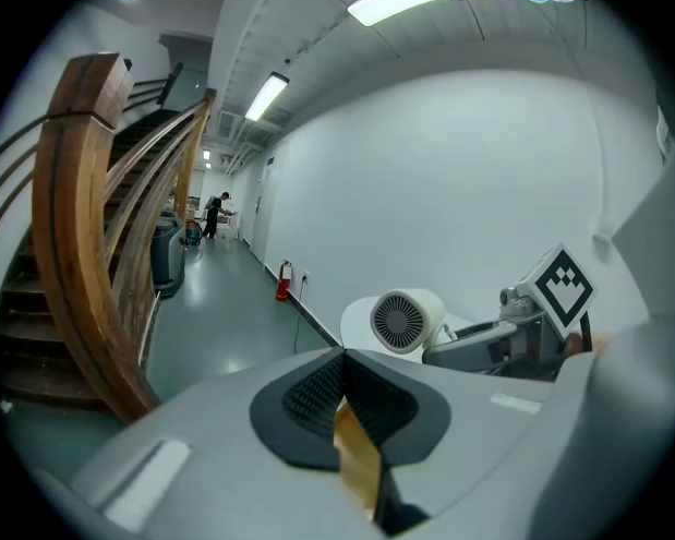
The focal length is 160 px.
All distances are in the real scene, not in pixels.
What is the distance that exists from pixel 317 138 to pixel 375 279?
5.722 feet

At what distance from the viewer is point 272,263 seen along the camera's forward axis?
2.438m

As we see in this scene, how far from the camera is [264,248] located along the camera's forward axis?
2750 mm

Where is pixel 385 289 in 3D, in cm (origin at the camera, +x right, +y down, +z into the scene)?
(29.3, 12.1, 97.9)

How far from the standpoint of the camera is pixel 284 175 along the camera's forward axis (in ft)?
7.326

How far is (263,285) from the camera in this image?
2.203 meters

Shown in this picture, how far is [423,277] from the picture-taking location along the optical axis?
0.801m

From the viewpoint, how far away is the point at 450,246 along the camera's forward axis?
696 millimetres

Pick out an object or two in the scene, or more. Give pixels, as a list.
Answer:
- thin tan panel (359,464)

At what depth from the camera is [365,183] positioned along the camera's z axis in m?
1.093

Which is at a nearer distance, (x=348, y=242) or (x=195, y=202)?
(x=348, y=242)

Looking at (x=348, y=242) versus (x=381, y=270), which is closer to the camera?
(x=381, y=270)

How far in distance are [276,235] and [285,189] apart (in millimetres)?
675

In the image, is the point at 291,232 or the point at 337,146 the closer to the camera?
the point at 337,146

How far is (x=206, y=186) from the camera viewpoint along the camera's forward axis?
3.925m

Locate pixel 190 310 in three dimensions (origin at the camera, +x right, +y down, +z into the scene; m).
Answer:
(-1.432, 0.392, 1.274)

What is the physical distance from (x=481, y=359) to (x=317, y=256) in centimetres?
145.5

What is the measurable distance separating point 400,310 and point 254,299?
6.480ft
